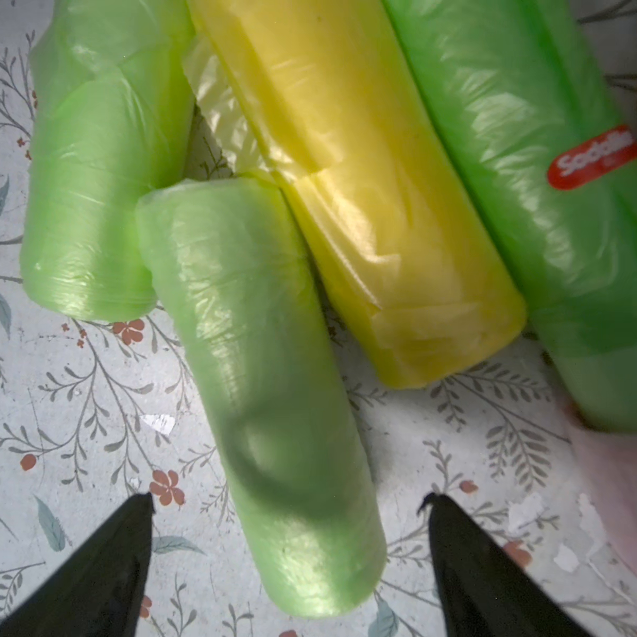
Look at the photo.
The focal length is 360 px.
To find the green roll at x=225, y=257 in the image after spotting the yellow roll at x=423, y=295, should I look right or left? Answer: Left.
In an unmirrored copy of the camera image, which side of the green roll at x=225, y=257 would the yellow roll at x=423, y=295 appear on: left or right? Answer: Right.
